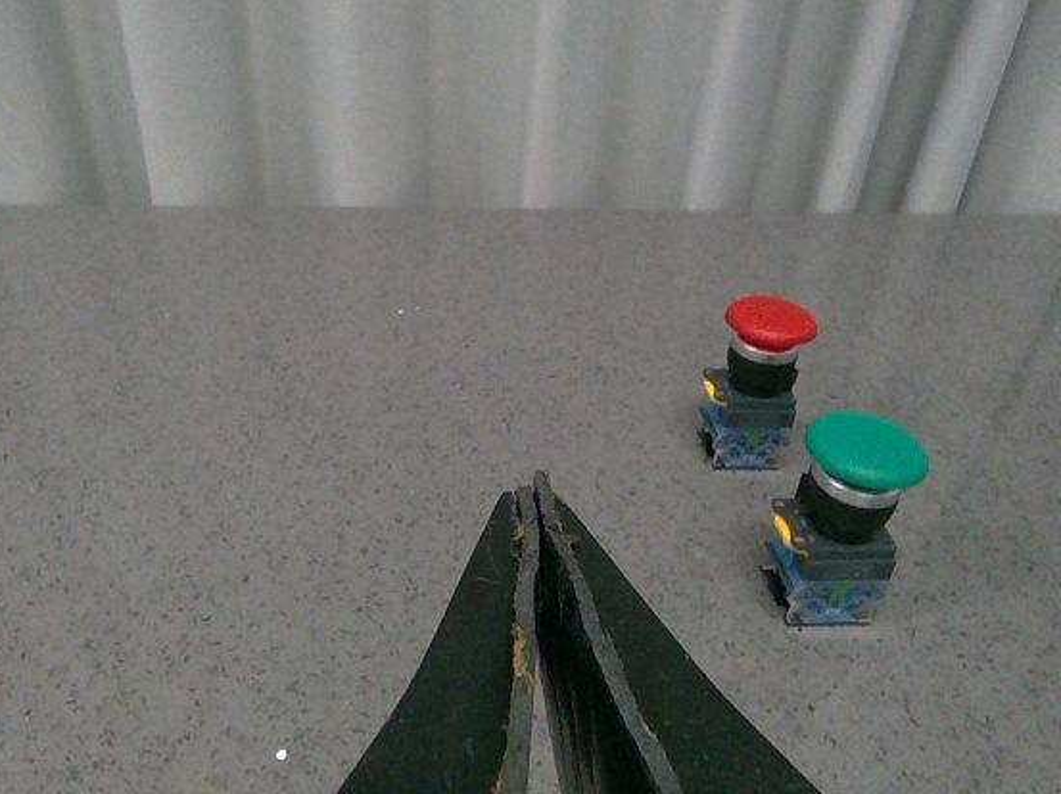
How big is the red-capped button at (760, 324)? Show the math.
True span ~ 3.7 cm
Opposite edges: (728, 324), (816, 324)
Span in pixels = 816 - 728 = 88 px
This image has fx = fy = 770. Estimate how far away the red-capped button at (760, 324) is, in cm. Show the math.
Depth = focal length * true span / span in pixels = 770 * 3.7 / 88 = 32.4 cm
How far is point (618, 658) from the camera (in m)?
0.07
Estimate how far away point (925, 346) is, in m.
0.47
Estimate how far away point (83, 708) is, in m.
0.25
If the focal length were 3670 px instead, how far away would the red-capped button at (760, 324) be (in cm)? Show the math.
Depth = focal length * true span / span in pixels = 3670 * 3.7 / 88 = 154.3 cm
